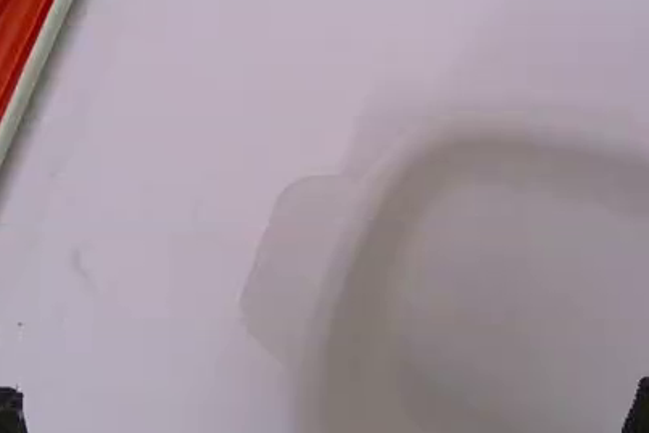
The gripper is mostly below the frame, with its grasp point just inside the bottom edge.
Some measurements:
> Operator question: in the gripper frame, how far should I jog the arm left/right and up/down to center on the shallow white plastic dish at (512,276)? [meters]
Right by 0.066 meters and down by 0.057 meters.
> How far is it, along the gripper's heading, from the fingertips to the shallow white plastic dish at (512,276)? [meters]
0.124 meters.
